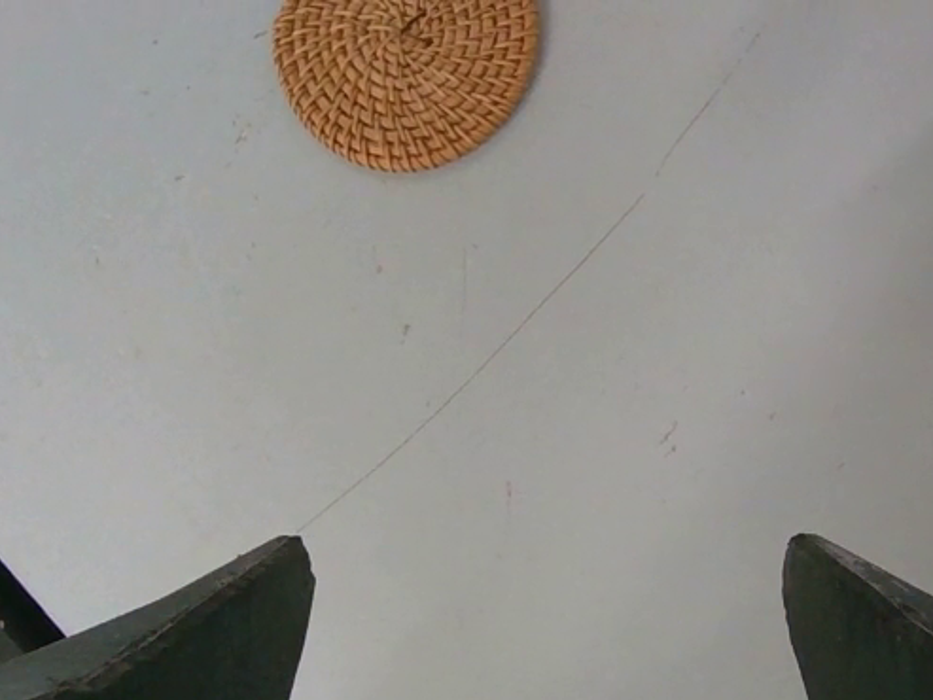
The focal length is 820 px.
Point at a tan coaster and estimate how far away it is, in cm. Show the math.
Position in the image: (404, 70)
Endpoints: (282, 86), (527, 86)
Apparent size = 527 − 282 = 245 px
True size ≈ 9.3 cm
Depth = focal length × true size / apparent size = 820 × 9.3 / 245 = 31.1 cm
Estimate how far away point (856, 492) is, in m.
0.295
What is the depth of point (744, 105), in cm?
29.4
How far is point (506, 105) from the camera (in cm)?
29.7
